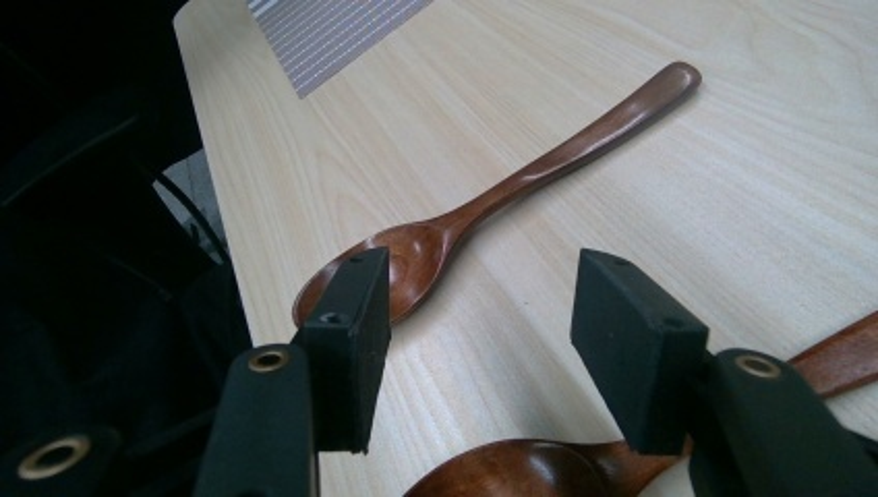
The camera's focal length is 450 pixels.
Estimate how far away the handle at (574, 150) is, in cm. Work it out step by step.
Actual span: about 11.1 cm
Opposite edges: (454, 231), (695, 70)
Apparent span = sqrt((695 - 454)^2 + (231 - 70)^2) = 290 px
Depth = focal length * actual span / apparent span = 450 * 11.1 / 290 = 17.2 cm
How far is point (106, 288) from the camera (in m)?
0.372
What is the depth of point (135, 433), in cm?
27.3
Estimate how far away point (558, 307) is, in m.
0.156
